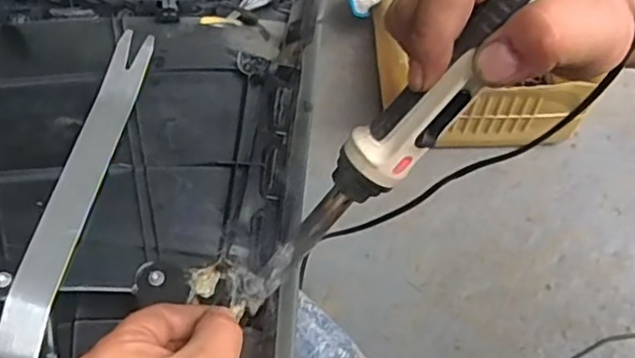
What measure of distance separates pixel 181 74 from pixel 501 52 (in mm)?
245

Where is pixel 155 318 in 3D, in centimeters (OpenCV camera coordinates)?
(-7.8, 6.7, 29.5)

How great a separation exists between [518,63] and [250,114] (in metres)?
0.213

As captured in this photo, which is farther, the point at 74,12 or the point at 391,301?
the point at 391,301

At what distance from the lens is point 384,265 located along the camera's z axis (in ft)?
1.963

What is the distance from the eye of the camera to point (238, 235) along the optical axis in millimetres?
358

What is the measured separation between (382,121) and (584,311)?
424 mm

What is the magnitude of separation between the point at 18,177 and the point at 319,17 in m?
0.238

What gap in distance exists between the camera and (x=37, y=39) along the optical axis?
43.2 centimetres

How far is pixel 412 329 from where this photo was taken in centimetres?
57.2

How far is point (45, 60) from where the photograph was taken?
41.3 cm

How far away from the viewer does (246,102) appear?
0.417 m

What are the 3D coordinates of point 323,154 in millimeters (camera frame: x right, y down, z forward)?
(6, -25, 660)

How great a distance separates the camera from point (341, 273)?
58.6 centimetres

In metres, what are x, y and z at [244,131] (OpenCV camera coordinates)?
(-0.047, -0.030, 0.400)

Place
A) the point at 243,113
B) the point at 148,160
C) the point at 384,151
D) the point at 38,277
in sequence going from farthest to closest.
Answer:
the point at 243,113 > the point at 148,160 > the point at 38,277 > the point at 384,151

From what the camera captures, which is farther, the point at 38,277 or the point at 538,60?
the point at 38,277

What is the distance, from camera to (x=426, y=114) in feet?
0.846

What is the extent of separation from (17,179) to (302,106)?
17.7cm

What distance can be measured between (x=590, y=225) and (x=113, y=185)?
0.493 metres

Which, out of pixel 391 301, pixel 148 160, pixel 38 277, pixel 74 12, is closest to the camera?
pixel 38 277

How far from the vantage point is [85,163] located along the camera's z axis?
35.2 centimetres

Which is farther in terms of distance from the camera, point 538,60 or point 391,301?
point 391,301
